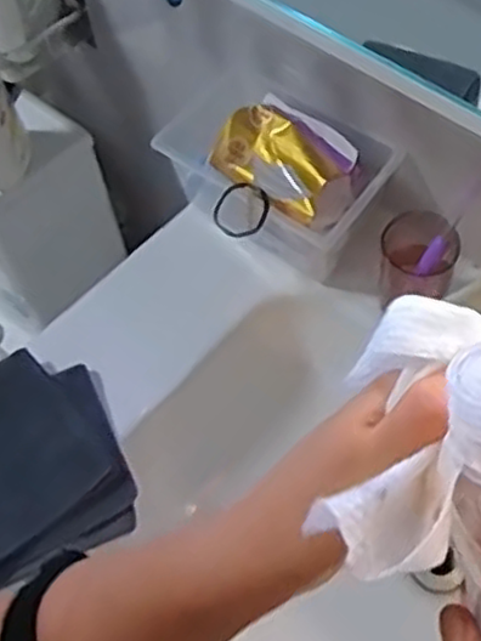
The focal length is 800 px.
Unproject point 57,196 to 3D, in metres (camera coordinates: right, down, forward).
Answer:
(-0.283, -0.200, 1.295)

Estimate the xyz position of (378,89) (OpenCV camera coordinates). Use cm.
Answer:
(13.0, -22.0, 73.4)

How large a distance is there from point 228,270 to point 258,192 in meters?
0.156

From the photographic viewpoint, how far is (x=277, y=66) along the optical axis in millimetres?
800

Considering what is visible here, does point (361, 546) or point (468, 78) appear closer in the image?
point (361, 546)

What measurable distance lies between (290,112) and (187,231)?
0.185 meters

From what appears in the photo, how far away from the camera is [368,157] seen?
28.78 inches

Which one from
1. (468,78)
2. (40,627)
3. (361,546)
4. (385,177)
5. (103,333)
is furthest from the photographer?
(468,78)

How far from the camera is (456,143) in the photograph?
74.7 centimetres

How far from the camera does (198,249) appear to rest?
2.807 ft

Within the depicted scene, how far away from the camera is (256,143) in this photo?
2.432 ft

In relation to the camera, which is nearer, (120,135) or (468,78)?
(468,78)

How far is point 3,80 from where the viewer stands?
0.966m

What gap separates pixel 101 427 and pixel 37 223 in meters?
0.639

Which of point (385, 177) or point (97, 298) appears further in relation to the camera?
point (97, 298)

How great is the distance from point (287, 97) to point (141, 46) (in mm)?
448

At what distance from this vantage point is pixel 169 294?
848mm

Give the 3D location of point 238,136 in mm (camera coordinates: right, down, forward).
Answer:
(-2, -173, 746)

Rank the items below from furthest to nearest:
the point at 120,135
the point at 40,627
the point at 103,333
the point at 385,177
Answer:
the point at 120,135, the point at 103,333, the point at 385,177, the point at 40,627

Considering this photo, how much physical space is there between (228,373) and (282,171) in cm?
19.4

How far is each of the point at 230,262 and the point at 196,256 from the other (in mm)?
36

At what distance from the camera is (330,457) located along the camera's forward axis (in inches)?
11.36

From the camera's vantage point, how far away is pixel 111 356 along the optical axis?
822 mm
